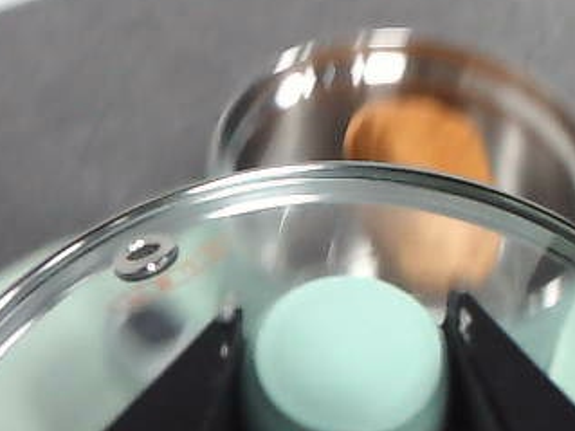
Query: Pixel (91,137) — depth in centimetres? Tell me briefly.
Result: 53.8 cm.
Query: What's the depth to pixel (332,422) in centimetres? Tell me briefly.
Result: Estimated at 10.7 cm.
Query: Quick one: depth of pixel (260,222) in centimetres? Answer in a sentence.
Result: I'd say 19.7 cm.
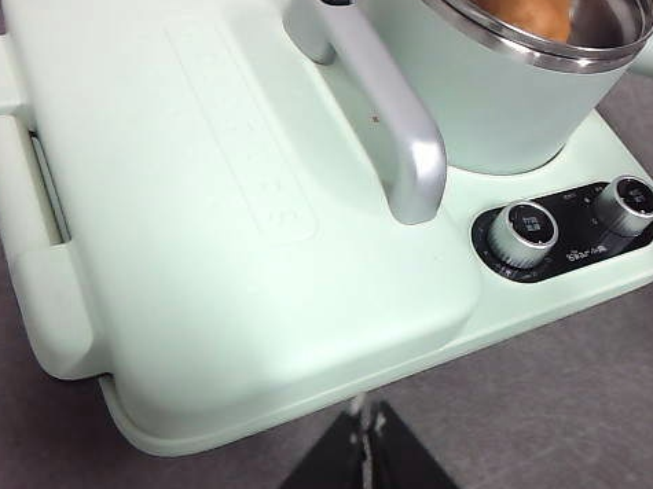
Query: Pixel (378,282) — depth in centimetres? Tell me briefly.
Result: 27.1 cm.
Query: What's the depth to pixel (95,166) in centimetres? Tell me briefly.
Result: Estimated at 27.7 cm.
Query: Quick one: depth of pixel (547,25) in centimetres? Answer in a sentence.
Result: I'd say 34.2 cm.
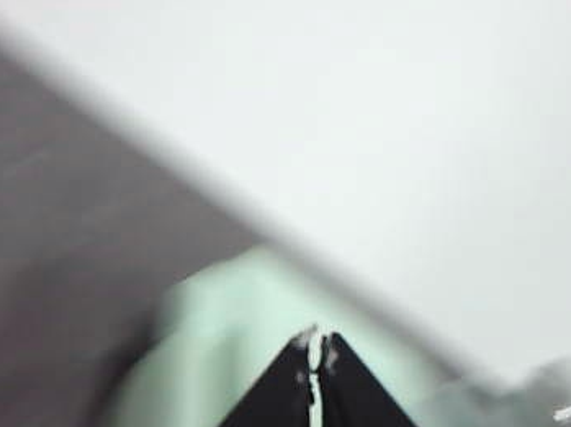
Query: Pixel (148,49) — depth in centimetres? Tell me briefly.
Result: 70.5 cm.
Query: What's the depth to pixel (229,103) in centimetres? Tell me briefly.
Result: Estimated at 73.8 cm.
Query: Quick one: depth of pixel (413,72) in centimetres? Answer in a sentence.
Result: I'd say 74.6 cm.
